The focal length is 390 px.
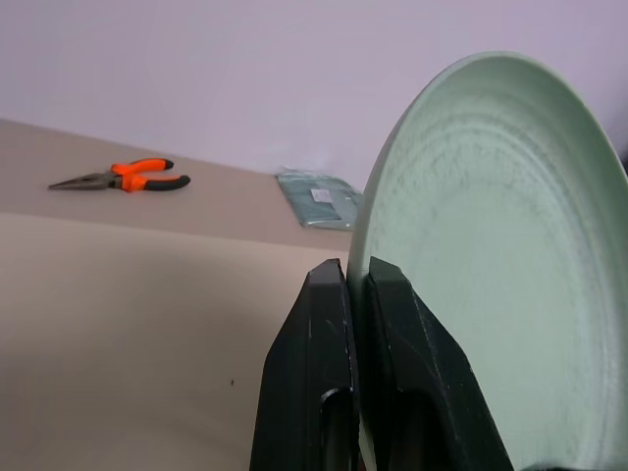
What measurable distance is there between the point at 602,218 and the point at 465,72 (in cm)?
11.5

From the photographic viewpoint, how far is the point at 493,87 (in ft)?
0.49

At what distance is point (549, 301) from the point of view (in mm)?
173

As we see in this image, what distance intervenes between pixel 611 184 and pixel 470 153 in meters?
0.09

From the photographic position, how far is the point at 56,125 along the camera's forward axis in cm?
48.7

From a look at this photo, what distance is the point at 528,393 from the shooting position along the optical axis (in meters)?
0.15

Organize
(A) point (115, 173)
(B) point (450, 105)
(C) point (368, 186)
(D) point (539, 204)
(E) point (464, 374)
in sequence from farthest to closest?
(A) point (115, 173) > (D) point (539, 204) > (B) point (450, 105) > (C) point (368, 186) > (E) point (464, 374)

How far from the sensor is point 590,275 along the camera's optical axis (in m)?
0.19

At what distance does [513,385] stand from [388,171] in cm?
10.9

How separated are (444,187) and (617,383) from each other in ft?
0.44

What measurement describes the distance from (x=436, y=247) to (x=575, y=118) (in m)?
0.10

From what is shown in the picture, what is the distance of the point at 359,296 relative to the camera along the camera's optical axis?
83 mm

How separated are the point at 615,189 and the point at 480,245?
3.63 inches

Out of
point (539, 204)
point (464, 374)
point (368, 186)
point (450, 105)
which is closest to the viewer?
point (464, 374)

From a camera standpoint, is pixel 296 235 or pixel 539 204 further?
pixel 296 235

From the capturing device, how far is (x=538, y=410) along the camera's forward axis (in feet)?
0.51

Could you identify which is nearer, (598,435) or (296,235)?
(598,435)

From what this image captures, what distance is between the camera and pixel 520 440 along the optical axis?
0.15 m

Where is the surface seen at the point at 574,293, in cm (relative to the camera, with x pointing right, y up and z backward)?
(12.6, -2.7, -18.4)

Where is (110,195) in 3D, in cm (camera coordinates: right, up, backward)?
(-22.7, 4.8, -42.9)

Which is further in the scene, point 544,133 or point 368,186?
point 544,133

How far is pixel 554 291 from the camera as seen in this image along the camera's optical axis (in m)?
0.18

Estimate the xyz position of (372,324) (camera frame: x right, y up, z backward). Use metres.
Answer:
(0.011, -0.016, -0.074)
